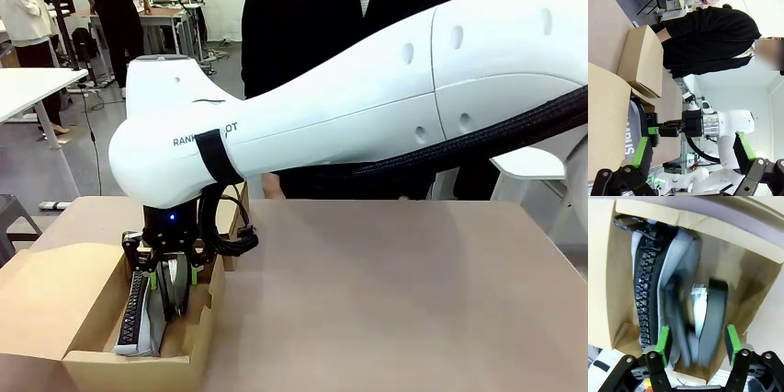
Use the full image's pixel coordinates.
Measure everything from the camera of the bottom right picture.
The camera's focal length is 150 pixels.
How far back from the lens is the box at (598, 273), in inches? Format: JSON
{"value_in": 6.4}
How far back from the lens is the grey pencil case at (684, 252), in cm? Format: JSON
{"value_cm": 15.0}
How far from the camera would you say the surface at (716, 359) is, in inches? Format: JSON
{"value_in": 8.7}
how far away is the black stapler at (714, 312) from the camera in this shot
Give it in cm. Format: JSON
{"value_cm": 15.5}
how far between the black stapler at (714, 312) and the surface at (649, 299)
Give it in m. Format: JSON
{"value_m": 0.068}
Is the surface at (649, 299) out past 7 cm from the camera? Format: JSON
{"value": true}
